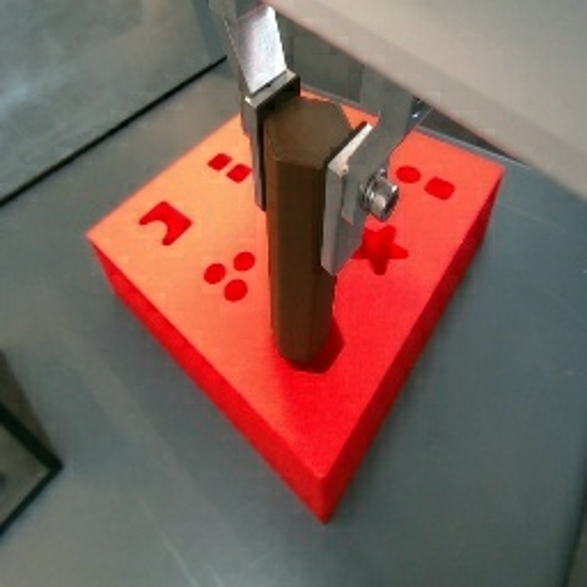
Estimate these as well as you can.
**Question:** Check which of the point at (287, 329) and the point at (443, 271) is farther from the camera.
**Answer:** The point at (443, 271)

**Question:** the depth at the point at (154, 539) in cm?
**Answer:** 20.0 cm

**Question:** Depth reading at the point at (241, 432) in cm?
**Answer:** 22.6 cm

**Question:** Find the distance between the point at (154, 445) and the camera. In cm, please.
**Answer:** 23.1 cm

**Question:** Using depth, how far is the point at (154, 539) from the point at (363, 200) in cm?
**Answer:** 18.1 cm

